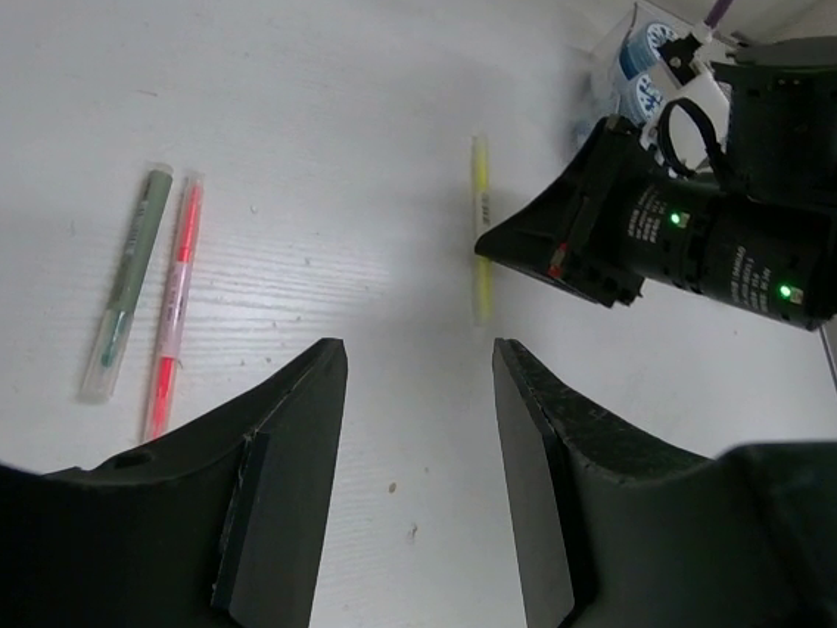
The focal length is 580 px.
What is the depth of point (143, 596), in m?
0.06
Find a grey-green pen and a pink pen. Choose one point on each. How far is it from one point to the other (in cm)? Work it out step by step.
Grey-green pen: pixel (139, 242), depth: about 28.2 cm
Pink pen: pixel (189, 223), depth: about 29.9 cm
Offset across the image: about 2.1 cm
Depth offset = 29.9 - 28.2 = 1.7 cm
Distance = sqrt(offset across the image^2 + depth offset^2) = sqrt(2.1^2 + 1.7^2) = 2.7 cm
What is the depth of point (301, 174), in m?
0.34
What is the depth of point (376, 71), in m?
0.40
